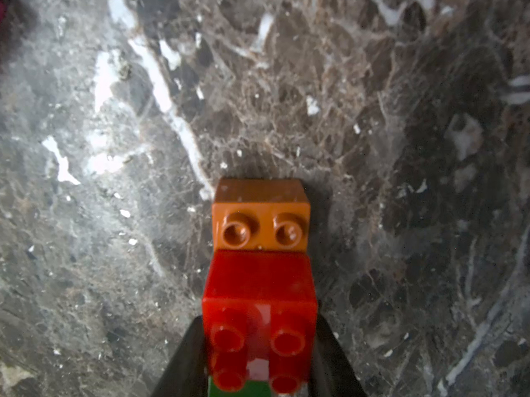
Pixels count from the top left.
[request] depth of the orange-red lego brick near (261, 210)
Answer in metres. Number only.
[reply] 0.090
[request] how wide the orange-red lego brick near (261, 210) is? Answer in metres. Number only.
[reply] 0.031
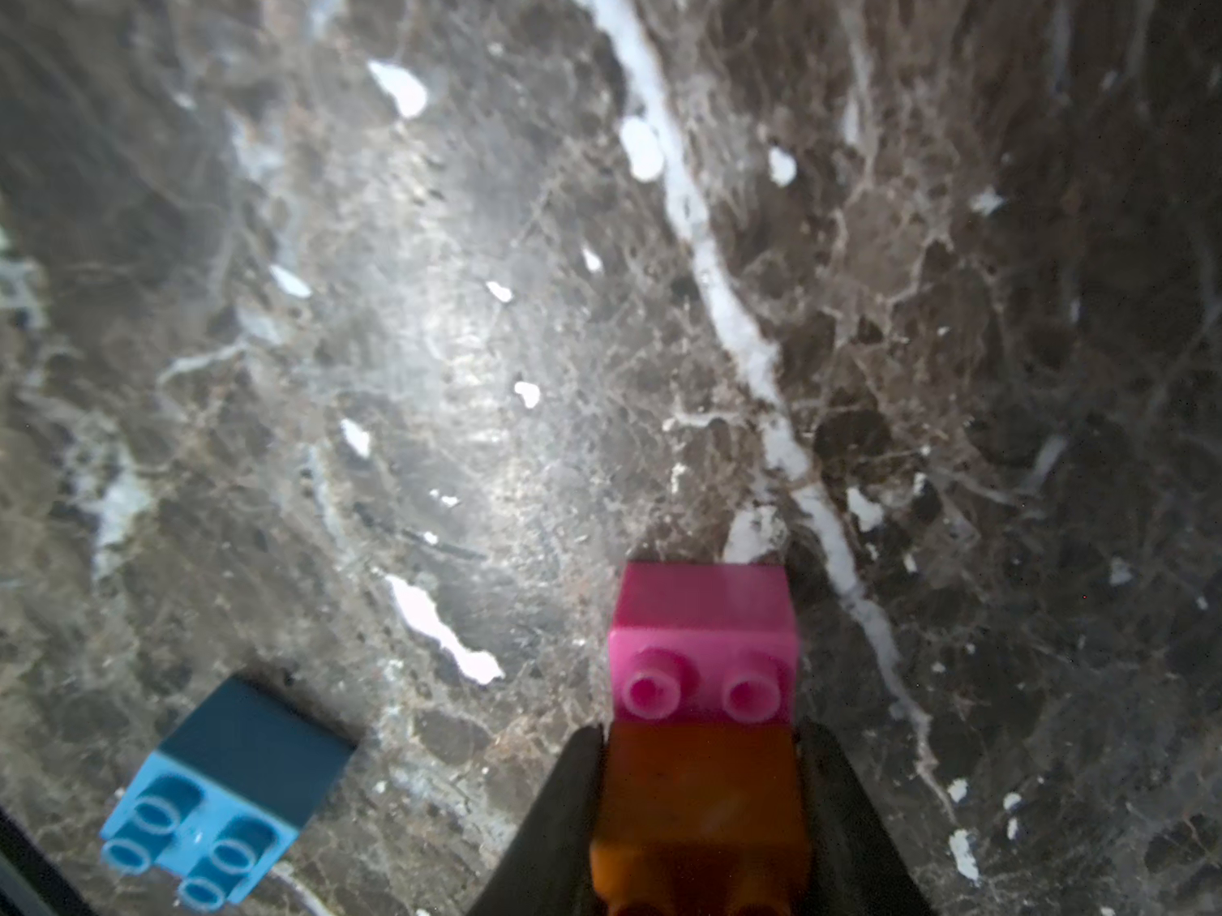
[request] depth of the orange brick near (701, 846)
Answer in metres. Number only.
[reply] 0.076
[request] how wide the pink brick near (701, 637) is? Answer in metres. Number only.
[reply] 0.031
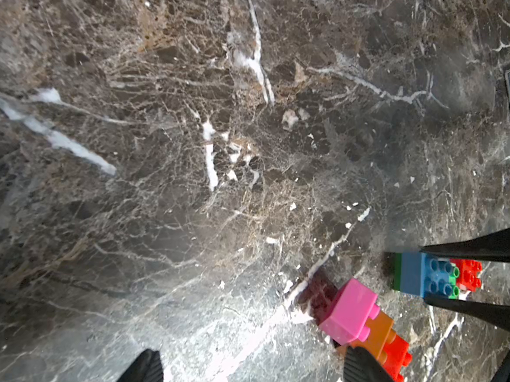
[request] depth of the pink brick near (353, 306)
Answer in metres. Number only.
[reply] 0.189
